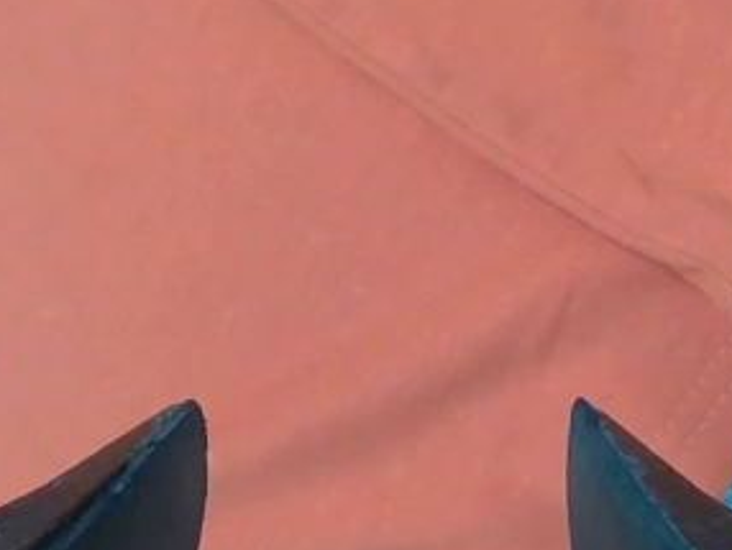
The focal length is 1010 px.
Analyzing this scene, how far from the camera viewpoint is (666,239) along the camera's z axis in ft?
0.685

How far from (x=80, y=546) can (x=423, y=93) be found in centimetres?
16.4

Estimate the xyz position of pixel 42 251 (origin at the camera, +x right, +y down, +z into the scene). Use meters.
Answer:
(-0.091, -0.006, 0.290)

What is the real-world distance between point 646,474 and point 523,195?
127mm

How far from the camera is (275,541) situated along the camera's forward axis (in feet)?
0.857

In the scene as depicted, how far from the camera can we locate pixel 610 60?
0.221m

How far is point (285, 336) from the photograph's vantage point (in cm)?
25.8

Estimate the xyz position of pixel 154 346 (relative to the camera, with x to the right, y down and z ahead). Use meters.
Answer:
(-0.057, 0.019, 0.275)

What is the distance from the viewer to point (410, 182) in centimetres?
24.2

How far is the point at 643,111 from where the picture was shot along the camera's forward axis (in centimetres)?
21.8

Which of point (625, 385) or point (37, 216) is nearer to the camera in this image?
point (625, 385)

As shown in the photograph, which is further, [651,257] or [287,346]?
[287,346]

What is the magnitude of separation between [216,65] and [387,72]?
0.163 feet

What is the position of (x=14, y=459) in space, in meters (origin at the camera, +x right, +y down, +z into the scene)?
(-0.102, 0.054, 0.297)

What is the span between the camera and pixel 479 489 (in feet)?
0.778

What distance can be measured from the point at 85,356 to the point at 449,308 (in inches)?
4.30

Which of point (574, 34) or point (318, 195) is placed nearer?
point (574, 34)

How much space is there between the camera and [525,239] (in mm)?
231

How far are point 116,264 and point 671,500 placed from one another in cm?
20.4

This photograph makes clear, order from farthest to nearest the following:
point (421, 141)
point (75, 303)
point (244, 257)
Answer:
point (75, 303), point (244, 257), point (421, 141)

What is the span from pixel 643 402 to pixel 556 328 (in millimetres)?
25

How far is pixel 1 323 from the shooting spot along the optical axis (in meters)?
0.297

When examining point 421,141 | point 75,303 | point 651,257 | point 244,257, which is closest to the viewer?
point 651,257
